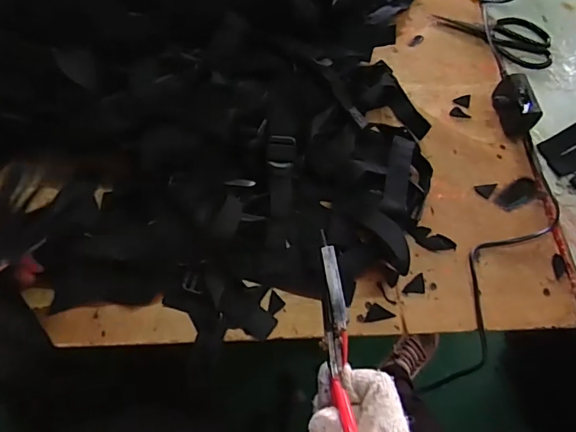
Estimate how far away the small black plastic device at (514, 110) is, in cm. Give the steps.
Edges: (502, 77), (527, 133)
Real size across the view ≈ 7.9 cm
Apparent size = √((527 − 502)² + (133 − 77)²) = 61 px
Focal length ≈ 460 px
Distance from the camera = focal length × real size ÷ apparent size = 460 × 7.9 ÷ 61 = 59.6 cm
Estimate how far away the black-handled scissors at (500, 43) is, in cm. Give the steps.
Edges: (437, 15), (537, 69)
Real size across the view ≈ 16.3 cm
Apparent size = √((537 − 437)² + (69 − 15)²) = 114 px
Distance from the camera = focal length × real size ÷ apparent size = 460 × 16.3 ÷ 114 = 65.8 cm
